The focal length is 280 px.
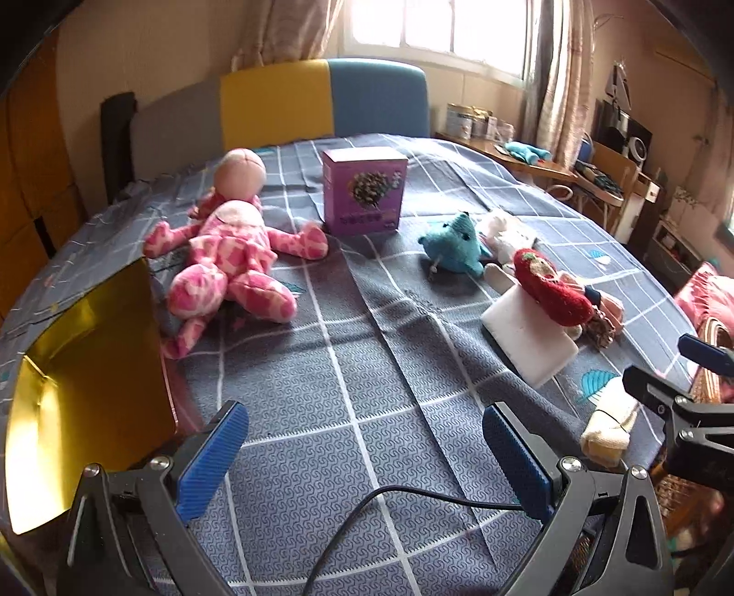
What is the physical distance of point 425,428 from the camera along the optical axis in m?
0.193

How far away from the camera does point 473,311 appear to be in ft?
0.951

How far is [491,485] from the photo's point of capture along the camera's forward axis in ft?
0.520

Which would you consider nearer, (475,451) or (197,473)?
(197,473)

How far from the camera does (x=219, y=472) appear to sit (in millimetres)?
78

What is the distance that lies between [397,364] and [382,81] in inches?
39.30

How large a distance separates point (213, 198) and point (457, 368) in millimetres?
367

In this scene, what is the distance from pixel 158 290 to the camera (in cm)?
29.2

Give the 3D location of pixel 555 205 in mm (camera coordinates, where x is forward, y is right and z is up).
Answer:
(557, 486, 292)

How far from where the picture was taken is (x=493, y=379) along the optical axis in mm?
210

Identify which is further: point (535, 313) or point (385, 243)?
point (385, 243)

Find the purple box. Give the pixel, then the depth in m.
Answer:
(365,190), 0.336 m

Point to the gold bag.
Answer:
(87, 381)

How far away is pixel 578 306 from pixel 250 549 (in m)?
0.311

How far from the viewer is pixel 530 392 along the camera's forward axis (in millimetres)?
197

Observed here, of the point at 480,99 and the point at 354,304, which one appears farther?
the point at 480,99

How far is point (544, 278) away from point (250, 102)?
962 millimetres

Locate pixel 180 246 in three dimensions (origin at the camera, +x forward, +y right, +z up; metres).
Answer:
(0.276, -0.221, 0.088)

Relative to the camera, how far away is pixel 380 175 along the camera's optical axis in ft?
1.069
